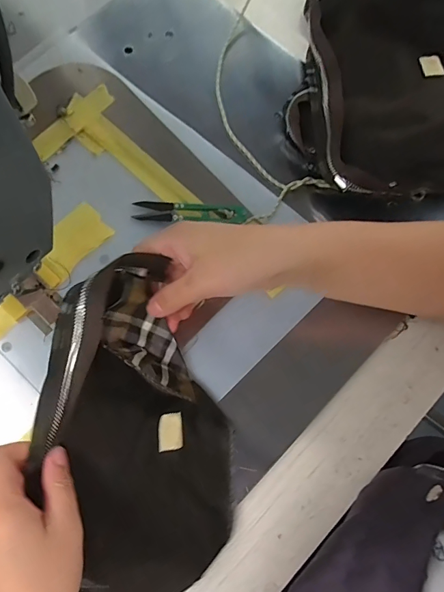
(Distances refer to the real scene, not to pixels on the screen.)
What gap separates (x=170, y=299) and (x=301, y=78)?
0.300m

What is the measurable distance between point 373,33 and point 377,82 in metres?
0.059

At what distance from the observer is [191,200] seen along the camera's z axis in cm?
39.8

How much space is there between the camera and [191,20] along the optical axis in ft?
1.575

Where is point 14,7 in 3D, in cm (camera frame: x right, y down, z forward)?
(-23.0, -30.9, 47.7)

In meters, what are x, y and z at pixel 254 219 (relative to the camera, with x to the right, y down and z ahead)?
(0.029, -0.067, 0.389)

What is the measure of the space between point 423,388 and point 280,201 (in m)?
0.217

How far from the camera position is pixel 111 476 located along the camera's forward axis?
278 mm

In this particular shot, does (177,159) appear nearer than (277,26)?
Yes

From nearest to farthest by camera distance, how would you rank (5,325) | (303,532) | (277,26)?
(303,532), (5,325), (277,26)

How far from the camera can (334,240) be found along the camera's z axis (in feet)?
0.971

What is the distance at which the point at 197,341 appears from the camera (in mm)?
350

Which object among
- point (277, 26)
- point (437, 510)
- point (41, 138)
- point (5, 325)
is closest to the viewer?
point (437, 510)

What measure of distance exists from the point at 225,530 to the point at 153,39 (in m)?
0.494

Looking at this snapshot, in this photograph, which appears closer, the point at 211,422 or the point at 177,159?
the point at 211,422

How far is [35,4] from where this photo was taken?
19.05 inches

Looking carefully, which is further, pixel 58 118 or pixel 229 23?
pixel 229 23

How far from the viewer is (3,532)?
20.3 cm

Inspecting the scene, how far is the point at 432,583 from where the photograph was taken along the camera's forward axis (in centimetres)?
21.0

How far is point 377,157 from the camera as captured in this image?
1.264 ft

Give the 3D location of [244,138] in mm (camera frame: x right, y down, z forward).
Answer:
(21, -152, 432)

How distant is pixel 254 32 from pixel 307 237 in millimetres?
303

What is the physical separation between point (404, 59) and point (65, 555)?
19.89 inches
